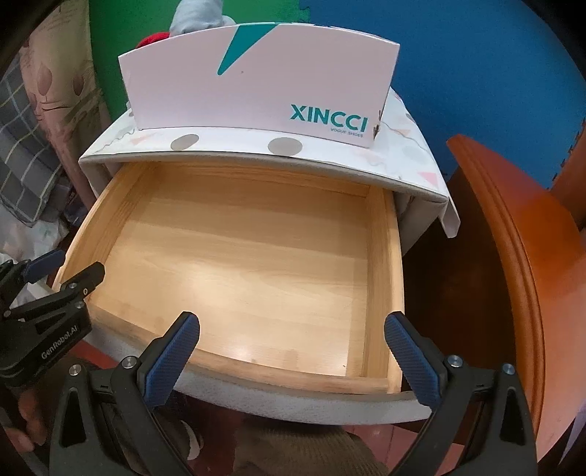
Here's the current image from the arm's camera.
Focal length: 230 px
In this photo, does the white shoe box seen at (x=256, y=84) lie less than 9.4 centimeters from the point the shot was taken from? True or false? False
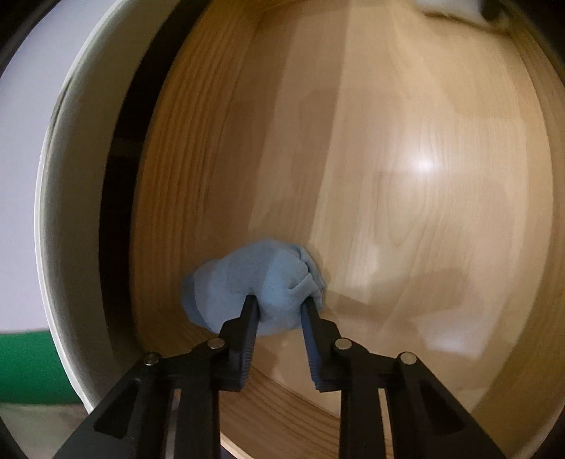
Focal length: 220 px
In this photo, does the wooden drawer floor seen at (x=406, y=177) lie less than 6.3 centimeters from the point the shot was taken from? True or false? False
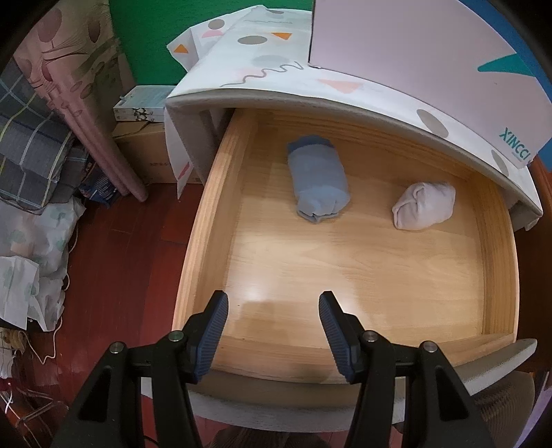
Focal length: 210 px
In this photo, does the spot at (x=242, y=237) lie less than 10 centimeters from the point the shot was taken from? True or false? False
